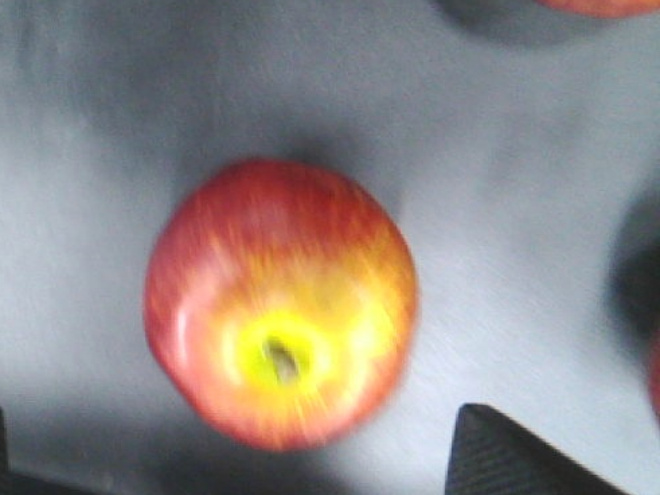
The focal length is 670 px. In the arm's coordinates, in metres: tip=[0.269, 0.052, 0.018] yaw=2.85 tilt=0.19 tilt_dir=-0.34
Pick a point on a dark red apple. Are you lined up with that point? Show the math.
Dark red apple: pixel (282, 303)
Going straight down, the gripper lands at: (265, 373)
Error right in the image ≈ 0.003 m
Error up in the image ≈ 0.018 m
Image right, in the arm's axes = (cos(yaw), sin(yaw)) = (cos(2.85), sin(2.85)) = (-0.958, 0.287)
Image up, in the arm's axes = (-sin(yaw), cos(yaw)) = (-0.287, -0.958)
Move = error right · image right + error up · image up = 0.003 · (-0.958, 0.287) + 0.018 · (-0.287, -0.958) = (-0.008, -0.016) m
New position = tip + move = (0.269, 0.052) + (-0.008, -0.016) = (0.261, 0.036) m
Length of the move = √((-0.008)² + (-0.016)²) = 0.018 m
Lined up (within 0.02 m)? 0.018 < 0.02, so yes
